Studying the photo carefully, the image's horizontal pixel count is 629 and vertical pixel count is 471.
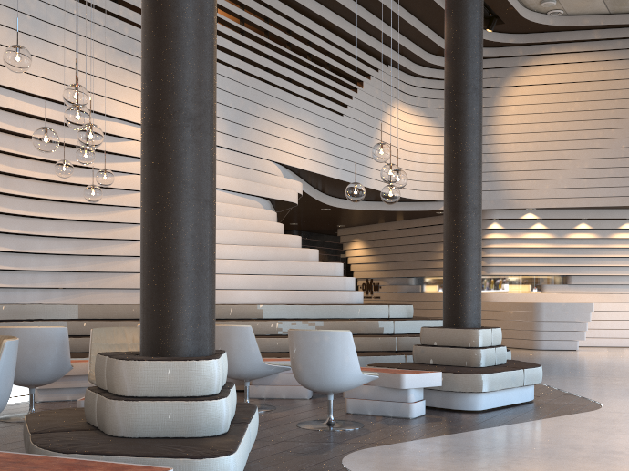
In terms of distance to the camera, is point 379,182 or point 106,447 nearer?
point 106,447

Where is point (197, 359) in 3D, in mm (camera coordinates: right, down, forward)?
(-548, 580, 3727)

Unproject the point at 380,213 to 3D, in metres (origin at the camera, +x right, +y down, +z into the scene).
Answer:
(1.36, -0.44, 16.58)

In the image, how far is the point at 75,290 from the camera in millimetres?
8817

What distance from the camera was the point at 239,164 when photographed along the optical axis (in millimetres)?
10587

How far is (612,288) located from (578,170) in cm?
271

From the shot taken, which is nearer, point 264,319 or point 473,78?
point 473,78

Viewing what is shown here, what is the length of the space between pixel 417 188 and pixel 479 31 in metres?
7.72

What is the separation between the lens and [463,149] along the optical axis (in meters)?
7.83

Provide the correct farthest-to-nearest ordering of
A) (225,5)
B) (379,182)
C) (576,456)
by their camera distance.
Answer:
(379,182) → (225,5) → (576,456)

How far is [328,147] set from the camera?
41.8ft

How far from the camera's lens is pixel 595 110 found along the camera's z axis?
1516 centimetres

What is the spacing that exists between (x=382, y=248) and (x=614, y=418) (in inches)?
489

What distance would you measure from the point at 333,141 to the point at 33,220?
5.74 m

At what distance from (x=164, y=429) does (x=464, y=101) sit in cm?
523

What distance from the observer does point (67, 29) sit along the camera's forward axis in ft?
26.5

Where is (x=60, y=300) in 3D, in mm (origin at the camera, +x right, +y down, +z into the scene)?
(-2768, 709, 8757)

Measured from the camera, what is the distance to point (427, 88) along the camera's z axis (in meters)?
15.9

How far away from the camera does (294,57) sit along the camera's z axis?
12056mm

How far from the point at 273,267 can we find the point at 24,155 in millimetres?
3220

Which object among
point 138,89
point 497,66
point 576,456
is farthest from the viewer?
point 497,66

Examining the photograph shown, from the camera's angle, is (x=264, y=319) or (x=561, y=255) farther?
(x=561, y=255)

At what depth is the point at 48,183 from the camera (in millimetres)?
8257
